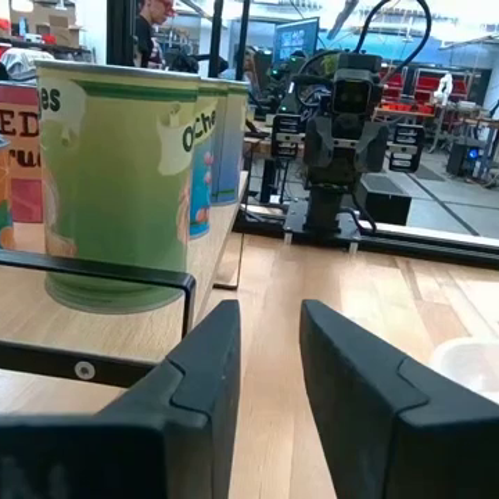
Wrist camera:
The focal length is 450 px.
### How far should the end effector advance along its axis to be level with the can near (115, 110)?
3.0 in

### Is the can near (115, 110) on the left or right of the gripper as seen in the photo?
left

